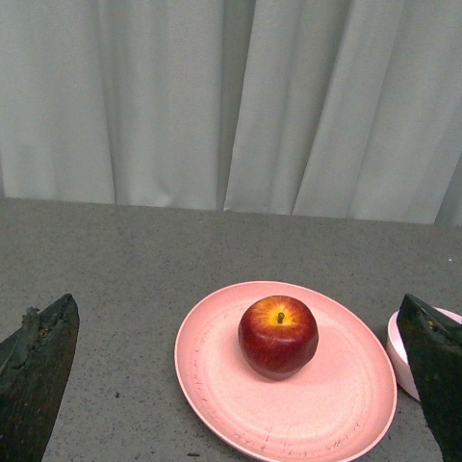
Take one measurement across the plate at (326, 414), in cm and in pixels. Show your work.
Real span ≈ 22.3 cm
Opposite edges: (176, 371), (393, 371)
Apparent span = 393 − 176 = 217 px
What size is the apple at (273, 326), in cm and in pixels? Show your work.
Real span ≈ 7.9 cm
Opposite edges: (260, 299), (296, 372)
Apparent span = √((296 − 260)² + (372 − 299)²) = 81 px
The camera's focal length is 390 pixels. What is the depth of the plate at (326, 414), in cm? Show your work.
Distance = focal length × real span / apparent span = 390 × 22.3 / 217 = 40.1 cm
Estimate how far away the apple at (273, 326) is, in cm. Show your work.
Distance = focal length × real span / apparent span = 390 × 7.9 / 81 = 38.0 cm
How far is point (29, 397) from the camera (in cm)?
7.5
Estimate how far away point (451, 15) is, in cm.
52.7
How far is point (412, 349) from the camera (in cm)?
9.2
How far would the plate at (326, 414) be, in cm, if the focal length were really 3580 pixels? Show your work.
Distance = focal length × real span / apparent span = 3580 × 22.3 / 217 = 367.9 cm
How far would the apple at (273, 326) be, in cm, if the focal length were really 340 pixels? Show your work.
Distance = focal length × real span / apparent span = 340 × 7.9 / 81 = 33.2 cm
